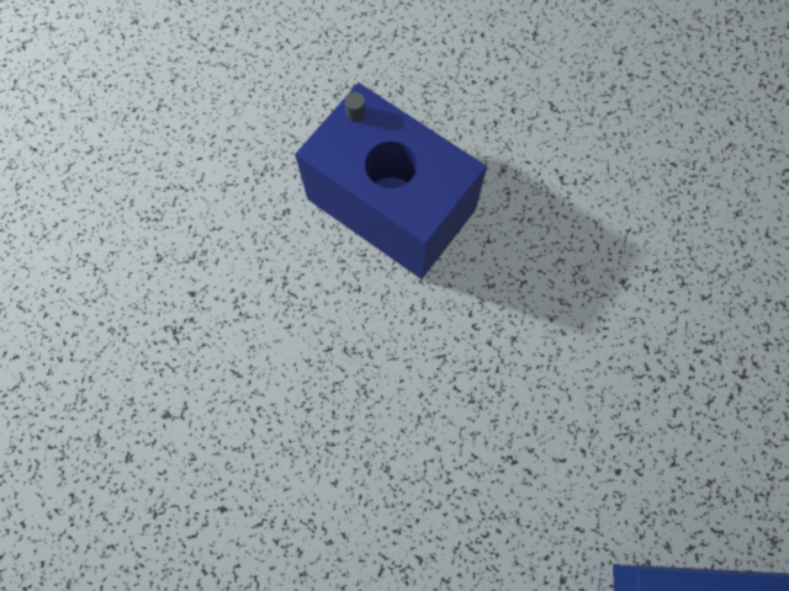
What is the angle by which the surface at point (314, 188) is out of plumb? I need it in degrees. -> 0°
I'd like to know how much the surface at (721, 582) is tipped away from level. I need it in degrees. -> 1°
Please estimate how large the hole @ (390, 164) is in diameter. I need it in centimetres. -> 2.4 cm
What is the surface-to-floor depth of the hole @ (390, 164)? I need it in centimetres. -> 3.6 cm
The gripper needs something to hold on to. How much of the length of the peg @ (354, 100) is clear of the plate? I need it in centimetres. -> 1.1 cm
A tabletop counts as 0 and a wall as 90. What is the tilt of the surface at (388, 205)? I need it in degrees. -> 0°
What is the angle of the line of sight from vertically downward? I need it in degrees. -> 17°
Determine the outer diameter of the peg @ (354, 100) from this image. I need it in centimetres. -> 0.9 cm
